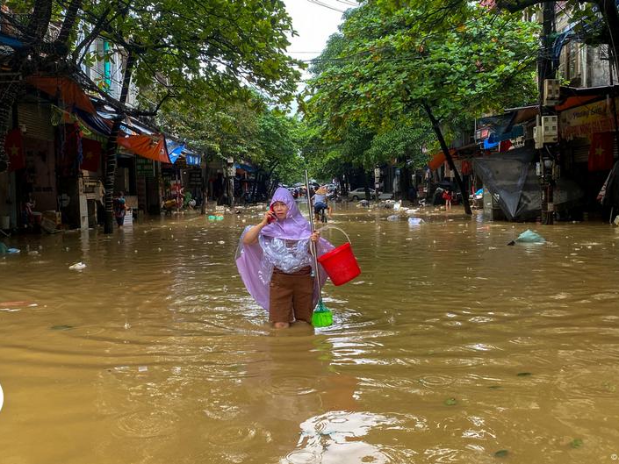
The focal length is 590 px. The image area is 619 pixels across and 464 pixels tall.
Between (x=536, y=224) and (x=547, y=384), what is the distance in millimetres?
14747

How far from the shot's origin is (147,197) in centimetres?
3139

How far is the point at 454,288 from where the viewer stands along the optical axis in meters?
7.32

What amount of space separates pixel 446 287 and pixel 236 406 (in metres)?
4.50

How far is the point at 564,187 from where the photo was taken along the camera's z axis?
712 inches

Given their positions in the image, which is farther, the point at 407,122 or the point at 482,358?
the point at 407,122

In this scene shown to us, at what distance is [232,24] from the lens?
12183mm

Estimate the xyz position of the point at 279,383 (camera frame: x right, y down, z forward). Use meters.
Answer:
(-0.20, 1.00, 3.87)

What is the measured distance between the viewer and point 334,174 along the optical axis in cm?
5746

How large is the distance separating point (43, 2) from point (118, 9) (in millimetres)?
2419

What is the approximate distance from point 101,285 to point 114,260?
9.33 ft

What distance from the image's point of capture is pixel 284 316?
5.42 metres

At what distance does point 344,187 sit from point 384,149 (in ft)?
120

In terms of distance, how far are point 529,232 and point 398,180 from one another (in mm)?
41473

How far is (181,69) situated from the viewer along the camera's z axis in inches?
558

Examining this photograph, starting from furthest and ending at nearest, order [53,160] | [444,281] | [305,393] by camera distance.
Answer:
[53,160]
[444,281]
[305,393]

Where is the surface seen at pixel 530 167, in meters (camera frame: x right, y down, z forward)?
(6.86, -1.99, 18.43)

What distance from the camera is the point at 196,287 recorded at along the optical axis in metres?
7.84

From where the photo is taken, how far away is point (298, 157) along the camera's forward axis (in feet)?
206

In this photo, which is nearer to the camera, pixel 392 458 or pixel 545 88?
pixel 392 458

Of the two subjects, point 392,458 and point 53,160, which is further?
point 53,160

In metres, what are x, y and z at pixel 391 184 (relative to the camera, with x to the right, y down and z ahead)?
(8.17, -4.76, 59.26)

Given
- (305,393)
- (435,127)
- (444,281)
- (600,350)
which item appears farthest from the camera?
(435,127)
